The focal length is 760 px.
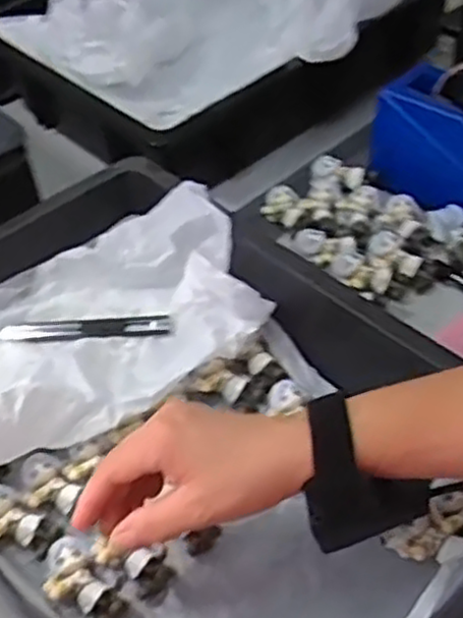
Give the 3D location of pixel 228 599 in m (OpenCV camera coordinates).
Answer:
(-0.002, 0.179, 0.452)

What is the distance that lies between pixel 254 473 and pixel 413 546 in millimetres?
132

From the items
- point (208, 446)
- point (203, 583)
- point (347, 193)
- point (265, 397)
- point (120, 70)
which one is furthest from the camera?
point (120, 70)

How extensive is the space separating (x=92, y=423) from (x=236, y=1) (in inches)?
19.28

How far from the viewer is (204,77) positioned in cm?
84.7

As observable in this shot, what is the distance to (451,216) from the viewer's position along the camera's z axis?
60.3 cm

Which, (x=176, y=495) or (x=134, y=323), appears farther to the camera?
(x=134, y=323)

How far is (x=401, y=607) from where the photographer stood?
1.421 feet

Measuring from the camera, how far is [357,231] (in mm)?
625

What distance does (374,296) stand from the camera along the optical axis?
0.593 m

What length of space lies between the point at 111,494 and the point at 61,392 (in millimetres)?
119

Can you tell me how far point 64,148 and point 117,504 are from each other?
1.525 feet

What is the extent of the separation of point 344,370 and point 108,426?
0.168 m

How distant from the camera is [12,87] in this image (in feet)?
2.632

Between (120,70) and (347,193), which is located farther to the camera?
(120,70)

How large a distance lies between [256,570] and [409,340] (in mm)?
173

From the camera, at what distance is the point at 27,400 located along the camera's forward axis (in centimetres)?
48.1

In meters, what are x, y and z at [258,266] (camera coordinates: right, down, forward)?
(0.019, -0.029, 0.546)

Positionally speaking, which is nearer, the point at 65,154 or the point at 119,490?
the point at 119,490

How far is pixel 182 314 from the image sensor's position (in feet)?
1.865

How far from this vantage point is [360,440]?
0.392 m

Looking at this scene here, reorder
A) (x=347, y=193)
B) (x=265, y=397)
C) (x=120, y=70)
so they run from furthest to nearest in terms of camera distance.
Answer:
(x=120, y=70)
(x=347, y=193)
(x=265, y=397)

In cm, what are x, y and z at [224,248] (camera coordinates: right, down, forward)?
(-0.6, -4.3, 56.2)
